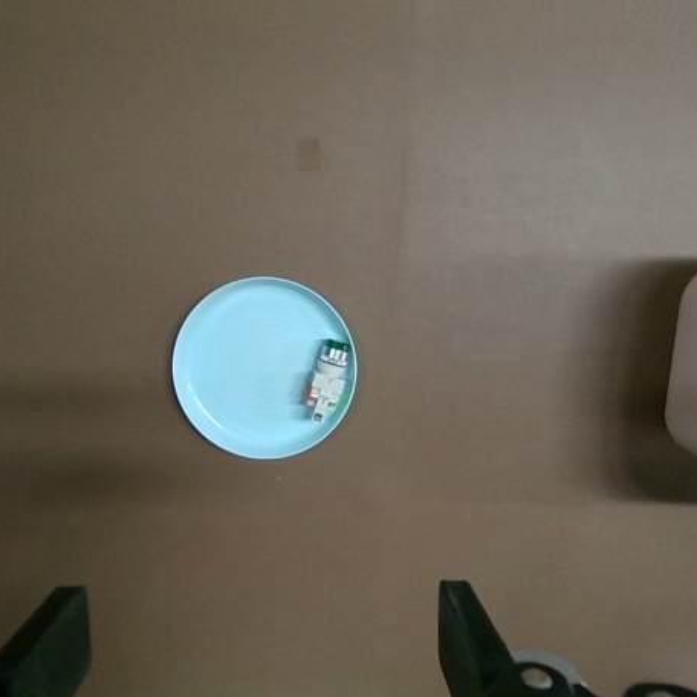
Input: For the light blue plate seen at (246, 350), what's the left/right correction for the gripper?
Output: 4.8 cm left
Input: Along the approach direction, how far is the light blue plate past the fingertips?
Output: 44.0 cm
